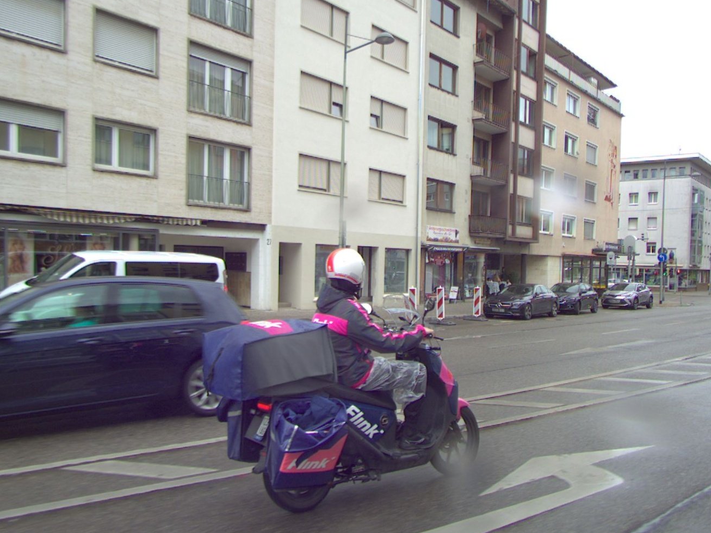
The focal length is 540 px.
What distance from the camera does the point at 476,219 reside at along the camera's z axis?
29.4 meters

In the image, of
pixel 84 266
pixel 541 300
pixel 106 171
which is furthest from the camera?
pixel 541 300

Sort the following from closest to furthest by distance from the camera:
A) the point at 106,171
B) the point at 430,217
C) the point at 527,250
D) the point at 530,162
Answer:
the point at 106,171 → the point at 430,217 → the point at 530,162 → the point at 527,250

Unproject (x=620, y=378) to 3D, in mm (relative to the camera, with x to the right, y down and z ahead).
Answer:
(3925, 1610, 8271)

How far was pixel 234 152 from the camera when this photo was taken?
61.1 ft

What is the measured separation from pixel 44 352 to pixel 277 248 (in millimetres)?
16545

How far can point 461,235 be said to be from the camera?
29.3m

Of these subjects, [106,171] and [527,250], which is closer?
[106,171]

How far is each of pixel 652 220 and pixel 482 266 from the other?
47423 mm

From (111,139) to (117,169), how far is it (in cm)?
88

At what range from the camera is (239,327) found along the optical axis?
310 centimetres

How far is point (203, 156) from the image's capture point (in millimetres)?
17404

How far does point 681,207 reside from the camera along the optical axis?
66.9 m

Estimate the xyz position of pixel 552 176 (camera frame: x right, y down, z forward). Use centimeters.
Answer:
(1348, -592, 3799)

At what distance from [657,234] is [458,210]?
164 ft

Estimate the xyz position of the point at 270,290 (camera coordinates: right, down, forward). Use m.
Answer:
(-0.51, 0.14, 3.20)

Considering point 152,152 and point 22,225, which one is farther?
point 152,152

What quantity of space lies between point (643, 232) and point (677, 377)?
6760 cm

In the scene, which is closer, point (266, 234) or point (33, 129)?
point (33, 129)

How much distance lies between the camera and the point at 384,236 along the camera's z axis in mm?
24204

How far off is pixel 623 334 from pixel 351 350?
45.2ft

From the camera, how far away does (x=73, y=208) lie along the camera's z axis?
46.8ft

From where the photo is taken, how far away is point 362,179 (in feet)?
75.4
